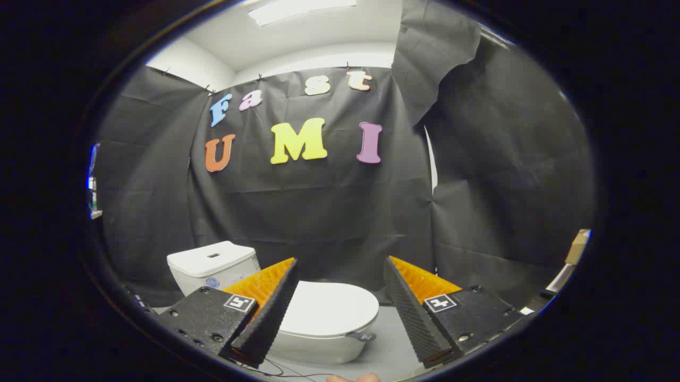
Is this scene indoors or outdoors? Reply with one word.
Indoors
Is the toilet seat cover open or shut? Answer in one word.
Shut
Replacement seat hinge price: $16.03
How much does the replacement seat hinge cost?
The replacement seat hinge costs $16.03.
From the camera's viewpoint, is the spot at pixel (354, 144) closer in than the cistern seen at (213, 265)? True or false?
false
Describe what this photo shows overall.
A wide-angle view looks past two black and orange gripper jaws towards a white toilet. Behind it, dark sheets cover the walls, with colourful letters spelling "Fast UMI" fixed to them. A bright light is on the ceiling.
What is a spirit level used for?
Checking that a surface is level
